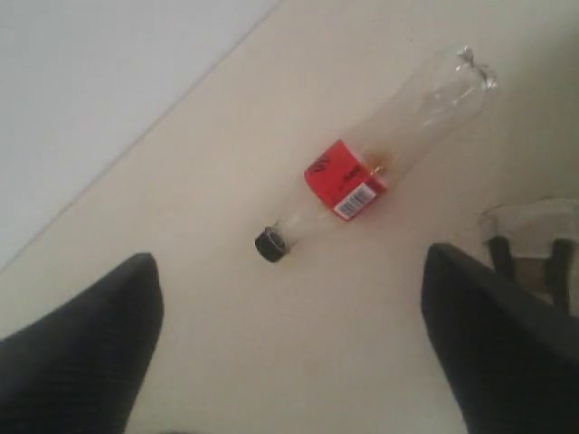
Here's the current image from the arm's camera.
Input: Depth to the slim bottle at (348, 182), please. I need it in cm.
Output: 37.2
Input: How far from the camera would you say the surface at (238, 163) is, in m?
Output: 0.486
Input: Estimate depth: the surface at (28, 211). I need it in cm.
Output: 57.7
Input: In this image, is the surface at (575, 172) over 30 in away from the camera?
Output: No.
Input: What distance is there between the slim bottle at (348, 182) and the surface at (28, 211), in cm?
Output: 43.6
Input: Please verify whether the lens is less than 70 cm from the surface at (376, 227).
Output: Yes.
